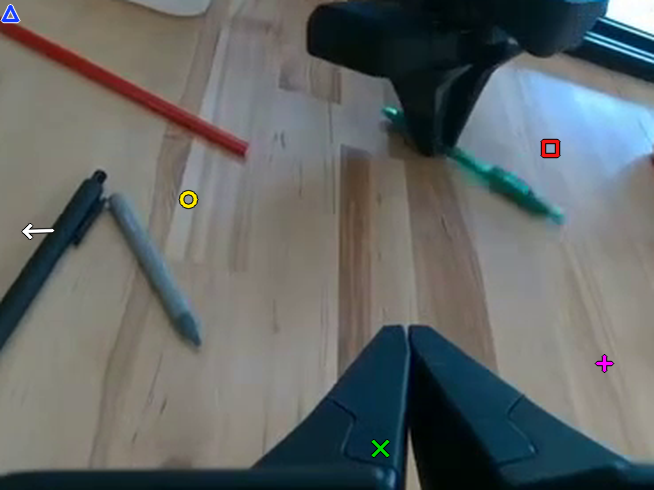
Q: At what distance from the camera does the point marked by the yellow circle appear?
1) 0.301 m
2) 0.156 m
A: 1
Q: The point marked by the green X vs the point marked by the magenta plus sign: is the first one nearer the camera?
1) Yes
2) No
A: 1
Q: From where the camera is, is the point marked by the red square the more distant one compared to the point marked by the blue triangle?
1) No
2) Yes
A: 2
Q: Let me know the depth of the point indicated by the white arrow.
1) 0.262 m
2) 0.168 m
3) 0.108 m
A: 1
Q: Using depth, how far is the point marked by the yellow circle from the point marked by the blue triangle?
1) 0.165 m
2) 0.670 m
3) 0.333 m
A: 1
